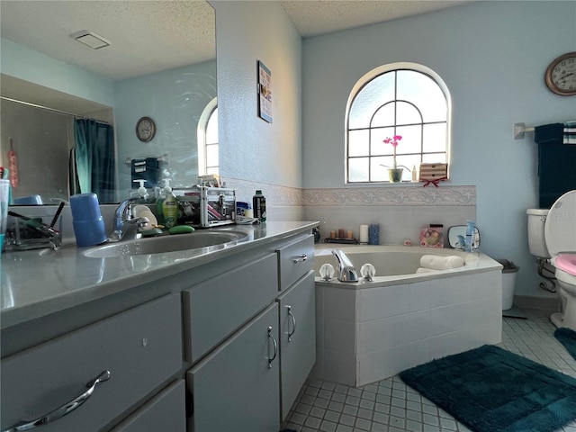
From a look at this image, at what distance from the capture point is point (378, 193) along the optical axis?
2.80 meters

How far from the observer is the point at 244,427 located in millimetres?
827

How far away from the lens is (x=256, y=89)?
204 centimetres

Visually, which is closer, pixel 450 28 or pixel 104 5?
pixel 104 5

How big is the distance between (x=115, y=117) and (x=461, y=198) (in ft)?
8.67

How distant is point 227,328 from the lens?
75 cm

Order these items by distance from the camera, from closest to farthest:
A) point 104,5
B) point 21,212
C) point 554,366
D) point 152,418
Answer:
point 152,418
point 21,212
point 104,5
point 554,366

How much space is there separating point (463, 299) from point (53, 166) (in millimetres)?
2094

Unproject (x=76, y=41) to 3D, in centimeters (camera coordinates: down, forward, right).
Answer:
(-56, 95, -68)

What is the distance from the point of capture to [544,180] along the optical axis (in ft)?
7.66

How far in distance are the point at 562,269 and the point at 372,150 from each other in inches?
68.5

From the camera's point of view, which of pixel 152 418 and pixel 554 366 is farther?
pixel 554 366

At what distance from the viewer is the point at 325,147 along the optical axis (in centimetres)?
300

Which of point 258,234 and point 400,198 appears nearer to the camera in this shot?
point 258,234

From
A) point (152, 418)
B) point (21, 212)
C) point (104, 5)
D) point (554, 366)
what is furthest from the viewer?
point (554, 366)

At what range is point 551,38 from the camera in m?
2.37

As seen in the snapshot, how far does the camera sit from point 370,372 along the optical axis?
1550 mm

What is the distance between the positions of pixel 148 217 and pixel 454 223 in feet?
8.14

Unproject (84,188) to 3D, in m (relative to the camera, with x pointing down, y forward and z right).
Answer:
(-0.09, 0.98, -0.68)

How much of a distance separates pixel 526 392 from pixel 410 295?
653mm

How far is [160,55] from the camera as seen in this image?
4.29ft

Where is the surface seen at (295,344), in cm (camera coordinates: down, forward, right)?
(54, 123, 3)

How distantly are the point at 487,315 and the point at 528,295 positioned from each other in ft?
3.28
